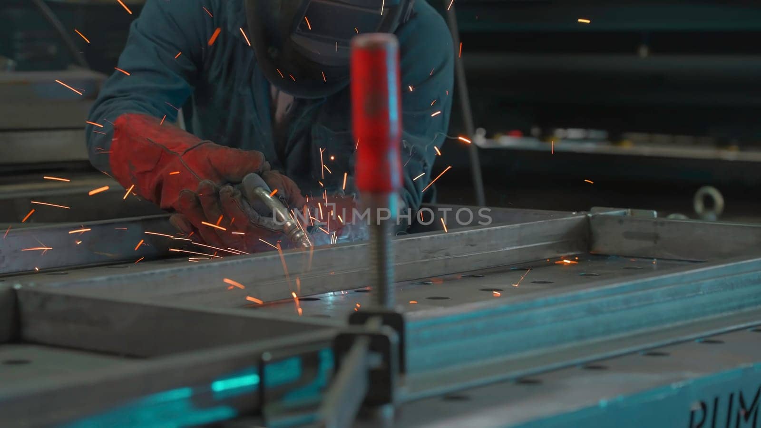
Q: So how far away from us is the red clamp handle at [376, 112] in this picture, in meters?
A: 1.35 metres.
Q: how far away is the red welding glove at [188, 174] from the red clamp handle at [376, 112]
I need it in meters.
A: 0.86 metres.
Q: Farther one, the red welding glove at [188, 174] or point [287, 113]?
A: Point [287, 113].
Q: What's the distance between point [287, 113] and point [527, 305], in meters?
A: 1.28 metres.
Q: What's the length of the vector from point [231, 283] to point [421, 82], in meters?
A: 1.08 metres.
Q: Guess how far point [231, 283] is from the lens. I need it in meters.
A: 1.73 metres.
